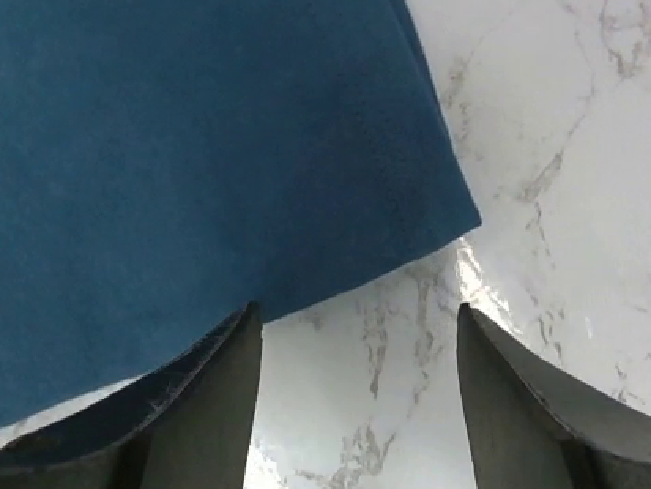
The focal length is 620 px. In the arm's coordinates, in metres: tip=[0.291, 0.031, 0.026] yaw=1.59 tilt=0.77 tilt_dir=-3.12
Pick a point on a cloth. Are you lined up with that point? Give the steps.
Cloth: at (153, 117)
Where the gripper would land if lowered straight down: (358, 308)
Error right in the image ≈ -0.051 m
Error up in the image ≈ 0.050 m
Image right, in the arm's axes = (cos(yaw), sin(yaw)) = (cos(1.59), sin(1.59)) = (-0.019, 1.000)
Image up, in the arm's axes = (-sin(yaw), cos(yaw)) = (-1.000, -0.019)
Move = error right × image right + error up × image up = -0.051 × (-0.019, 1.000) + 0.050 × (-1.000, -0.019) = (-0.049, -0.052) m
New position = tip + move = (0.291, 0.031) + (-0.049, -0.052) = (0.242, -0.021) m
Distance to move = √((-0.049)² + (-0.052)²) = 0.071 m
Lined up (within 0.02 m)? 0.071 ≥ 0.02, so no
